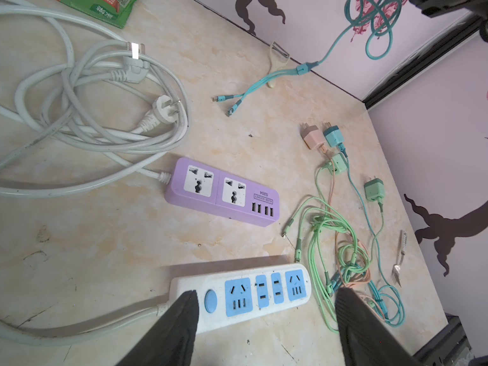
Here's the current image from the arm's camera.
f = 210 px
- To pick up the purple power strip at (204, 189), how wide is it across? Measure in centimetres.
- About 5.6 centimetres.
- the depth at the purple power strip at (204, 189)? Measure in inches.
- 10.5 inches.
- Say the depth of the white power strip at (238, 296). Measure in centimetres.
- Approximately 24.4 centimetres.
